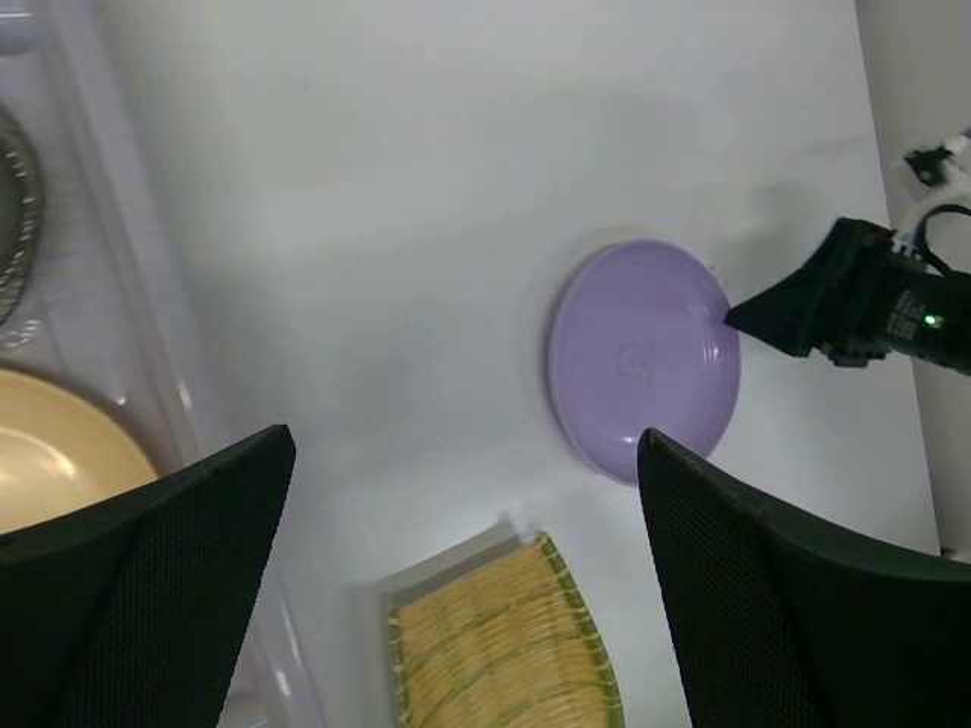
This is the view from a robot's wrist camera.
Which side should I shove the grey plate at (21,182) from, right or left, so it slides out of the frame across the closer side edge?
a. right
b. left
a

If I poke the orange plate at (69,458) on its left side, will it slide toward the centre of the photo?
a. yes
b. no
a

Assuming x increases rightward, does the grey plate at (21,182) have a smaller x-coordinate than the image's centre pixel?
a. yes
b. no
a

